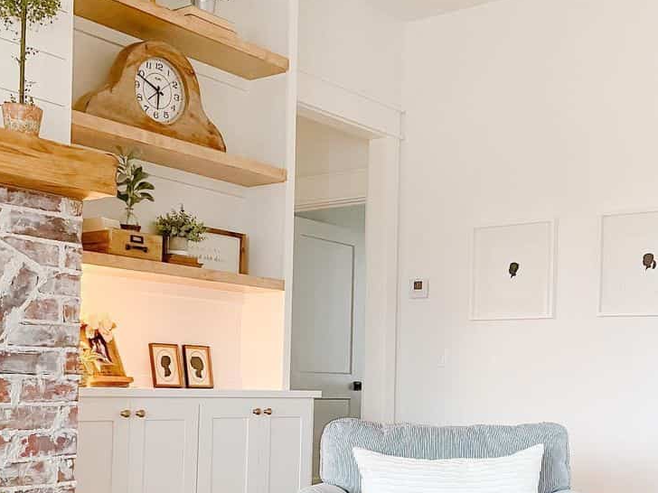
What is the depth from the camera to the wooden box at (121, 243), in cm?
375.0
